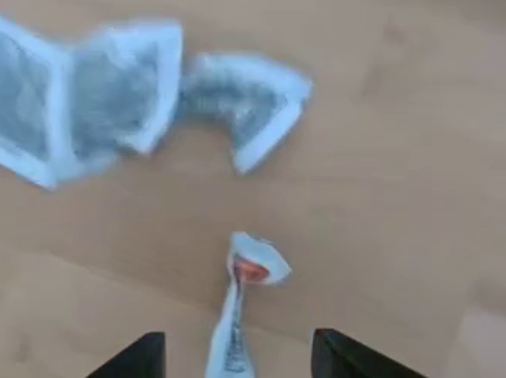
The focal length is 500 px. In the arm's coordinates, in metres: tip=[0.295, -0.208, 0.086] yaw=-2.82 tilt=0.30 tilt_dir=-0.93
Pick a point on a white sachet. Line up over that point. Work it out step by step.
White sachet: pixel (256, 263)
Going straight down, the gripper lands at: (236, 296)
Offset right in the image ≈ 0.007 m
Offset up in the image ≈ 0.012 m
Image right, in the arm's axes = (cos(yaw), sin(yaw)) = (cos(-2.82), sin(-2.82)) = (-0.949, -0.316)
Image up, in the arm's axes = (-sin(yaw), cos(yaw)) = (0.316, -0.949)
Move = offset right × image right + offset up × image up = 0.007 × (-0.949, -0.316) + 0.012 × (0.316, -0.949) = (-0.003, -0.014) m
Goal = tip + move = (0.295, -0.208) + (-0.003, -0.014) = (0.292, -0.222) m
Length of the move = √((-0.003)² + (-0.014)²) = 0.014 m
Lined up before moving (within 0.02 m)? 0.014 < 0.02, so yes
